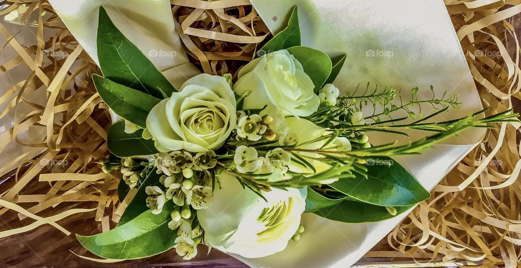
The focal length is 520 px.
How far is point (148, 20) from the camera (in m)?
0.28
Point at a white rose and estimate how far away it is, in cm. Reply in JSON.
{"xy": [250, 218], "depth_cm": 24.1}
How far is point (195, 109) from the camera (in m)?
0.23
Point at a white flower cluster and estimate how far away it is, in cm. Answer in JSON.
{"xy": [183, 194], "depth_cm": 24.9}
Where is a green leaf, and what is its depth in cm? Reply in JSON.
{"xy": [383, 185], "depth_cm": 27.5}
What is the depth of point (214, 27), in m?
0.29
